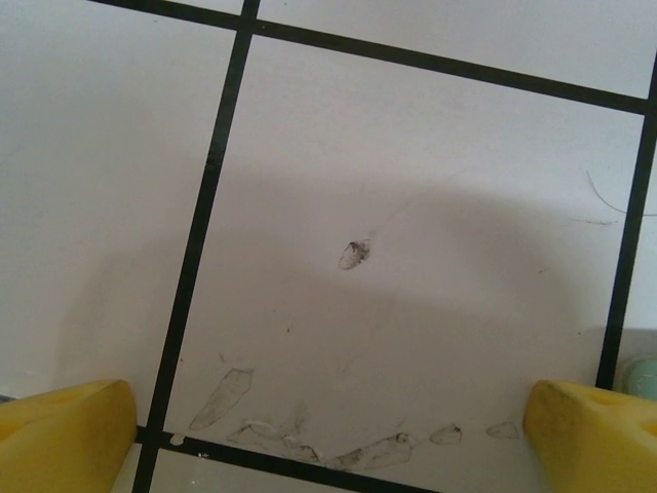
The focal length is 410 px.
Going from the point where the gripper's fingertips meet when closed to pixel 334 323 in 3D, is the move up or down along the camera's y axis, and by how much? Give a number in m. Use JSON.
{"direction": "up", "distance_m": 0.017}

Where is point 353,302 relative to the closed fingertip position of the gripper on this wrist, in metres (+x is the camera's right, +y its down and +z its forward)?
(0.005, -0.022, 0.001)

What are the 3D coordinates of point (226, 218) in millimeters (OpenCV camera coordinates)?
(-24, -7, 96)

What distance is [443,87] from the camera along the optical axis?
0.096 m

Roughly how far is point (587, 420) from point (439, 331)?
0.105 feet

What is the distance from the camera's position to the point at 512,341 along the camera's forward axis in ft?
0.307

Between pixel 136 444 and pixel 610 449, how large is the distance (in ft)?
0.317

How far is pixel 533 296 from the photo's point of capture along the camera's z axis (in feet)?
0.308

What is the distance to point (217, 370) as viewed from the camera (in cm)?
9.4

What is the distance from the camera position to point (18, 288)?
9.5cm

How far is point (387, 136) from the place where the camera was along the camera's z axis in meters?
0.096

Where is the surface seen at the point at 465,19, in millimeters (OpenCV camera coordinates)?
(34, -55, 97)

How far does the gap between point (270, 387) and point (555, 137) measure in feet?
0.293

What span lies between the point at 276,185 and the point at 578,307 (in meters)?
0.076

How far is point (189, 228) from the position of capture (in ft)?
0.313

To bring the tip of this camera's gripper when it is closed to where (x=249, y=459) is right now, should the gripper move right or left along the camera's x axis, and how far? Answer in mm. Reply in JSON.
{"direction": "left", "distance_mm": 19}

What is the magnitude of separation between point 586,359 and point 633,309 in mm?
16

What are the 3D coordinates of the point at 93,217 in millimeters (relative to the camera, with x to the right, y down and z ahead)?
(-55, -8, 96)

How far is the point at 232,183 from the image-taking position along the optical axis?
0.096m

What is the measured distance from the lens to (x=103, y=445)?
82 mm

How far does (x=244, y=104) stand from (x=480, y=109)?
5.6cm

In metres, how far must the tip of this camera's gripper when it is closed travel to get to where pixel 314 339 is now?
0.014
